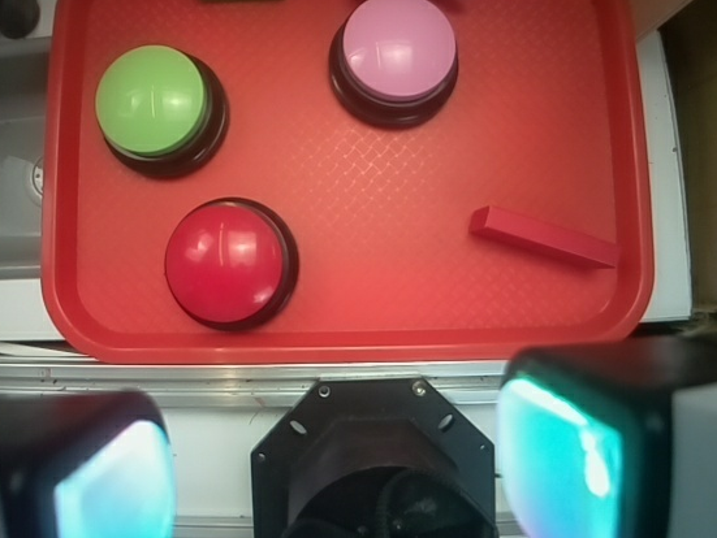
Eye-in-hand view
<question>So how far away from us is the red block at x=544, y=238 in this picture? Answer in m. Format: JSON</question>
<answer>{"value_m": 0.289}</answer>
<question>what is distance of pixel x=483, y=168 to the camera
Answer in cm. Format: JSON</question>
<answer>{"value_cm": 31.1}</answer>
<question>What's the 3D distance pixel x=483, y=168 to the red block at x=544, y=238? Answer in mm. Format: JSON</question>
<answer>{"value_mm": 66}</answer>
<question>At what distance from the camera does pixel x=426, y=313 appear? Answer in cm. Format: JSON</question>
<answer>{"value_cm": 30.4}</answer>
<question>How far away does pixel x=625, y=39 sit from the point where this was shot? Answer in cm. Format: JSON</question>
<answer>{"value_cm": 30.7}</answer>
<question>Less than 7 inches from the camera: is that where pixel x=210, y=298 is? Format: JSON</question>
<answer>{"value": false}</answer>
